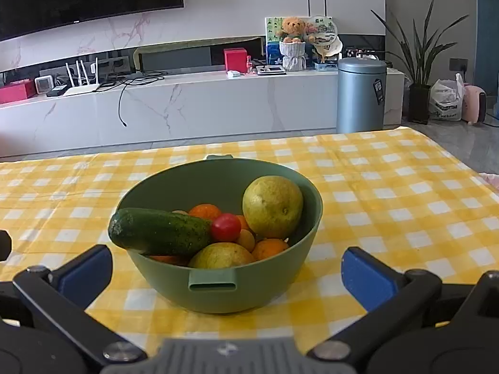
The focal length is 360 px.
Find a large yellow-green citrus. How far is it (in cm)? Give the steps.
Location: (273, 206)
Edge pixels: (271, 237), (273, 175)
Apparent size = √((273 − 271)² + (237 − 175)²) = 62 px
True size ≈ 6.2 cm
Depth = focal length × true size ÷ apparent size = 360 × 6.2 ÷ 62 = 36.0 cm
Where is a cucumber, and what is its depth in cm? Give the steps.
Location: (160, 231)
Edge pixels: (157, 255), (162, 210)
Apparent size = √((162 − 157)² + (255 − 210)²) = 45 px
True size ≈ 3.6 cm
Depth = focal length × true size ÷ apparent size = 360 × 3.6 ÷ 45 = 28.8 cm
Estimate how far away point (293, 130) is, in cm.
191.3
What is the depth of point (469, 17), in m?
1.899
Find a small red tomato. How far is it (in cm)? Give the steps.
Location: (226, 227)
Edge pixels: (211, 227), (241, 228)
Apparent size = √((241 − 211)² + (228 − 227)²) = 30 px
True size ≈ 2.8 cm
Depth = focal length × true size ÷ apparent size = 360 × 2.8 ÷ 30 = 33.6 cm
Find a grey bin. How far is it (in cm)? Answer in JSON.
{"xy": [361, 94], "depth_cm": 160.9}
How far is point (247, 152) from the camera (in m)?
0.646
